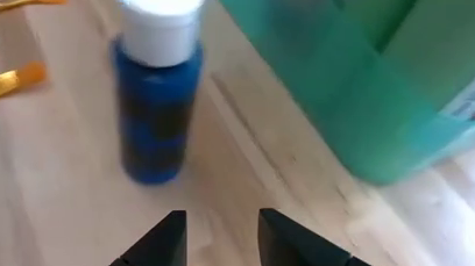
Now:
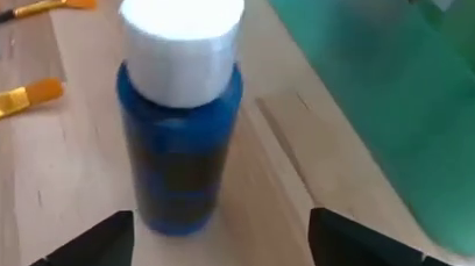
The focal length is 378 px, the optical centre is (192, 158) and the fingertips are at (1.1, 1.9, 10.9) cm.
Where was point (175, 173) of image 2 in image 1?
[156, 122]
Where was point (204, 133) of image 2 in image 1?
[176, 86]
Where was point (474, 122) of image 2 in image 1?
[372, 79]
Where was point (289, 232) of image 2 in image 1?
[244, 177]
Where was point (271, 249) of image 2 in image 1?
[231, 190]
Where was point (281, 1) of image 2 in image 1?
out of view
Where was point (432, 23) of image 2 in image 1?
[339, 7]
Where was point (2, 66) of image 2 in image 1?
out of view
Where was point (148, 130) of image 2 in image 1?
[136, 86]
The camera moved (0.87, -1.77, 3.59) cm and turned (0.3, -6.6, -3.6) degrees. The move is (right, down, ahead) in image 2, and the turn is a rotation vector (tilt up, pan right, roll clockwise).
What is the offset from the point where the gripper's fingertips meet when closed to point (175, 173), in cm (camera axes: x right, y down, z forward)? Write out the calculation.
In image 1: (156, 122)
Lens distortion: small
Corrected for the turn = (156, 122) rotated by (-0.3, 6.6, 3.6) degrees = (202, 123)
Shift in y = 123 − 173 = -50 px
Pixels from centre = 123 − 158 = -35 px
Depth = (focal length × move down − pixels from centre × move ahead) ÷ shift = (378 × (-1.77) − (-35) × 3.59) ÷ (-50) = (-669.06 − (-125.65)) ÷ (-50) = -543.41 ÷ (-50) = 10.9 cm
Right of the camera = (x − centre x) × depth ÷ focal length = (175 − 192) × 10.9 ÷ 378 = -0.5 cm
Down from the camera = (y − centre y) × depth ÷ focal length = (173 − 158) × 10.9 ÷ 378 = 0.4 cm
Offset = (right, down, depth) − fingertips = (-0.5, 0.4, 10.9) − (1.1, 1.9, 10.9) = (-1.6, -1.5, 0.0) cm
Is that point where the fingertips would close? maybe
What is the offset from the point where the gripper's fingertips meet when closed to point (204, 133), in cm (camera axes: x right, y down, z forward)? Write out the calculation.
In image 1: (176, 86)
Lens distortion: small
Corrected for the turn = (176, 86) rotated by (-0.3, 6.6, 3.6) degrees = (224, 88)
Shift in y = 88 − 133 = -45 px
Pixels from centre = 88 − 158 = -70 px
Depth = (focal length × move down − pixels from centre × move ahead) ÷ shift = (378 × (-1.77) − (-70) × 3.59) ÷ (-45) = (-669.06 − (-251.3)) ÷ (-45) = -417.76 ÷ (-45) = 9.3 cm
Right of the camera = (x − centre x) × depth ÷ focal length = (204 − 192) × 9.3 ÷ 378 = 0.3 cm
Down from the camera = (y − centre y) × depth ÷ focal length = (133 − 158) × 9.3 ÷ 378 = -0.6 cm
Offset = (right, down, depth) − fingertips = (0.3, -0.6, 9.3) − (1.1, 1.9, 10.9) = (-0.8, -2.5, -1.6) cm
Is that point where the fingertips would close? no
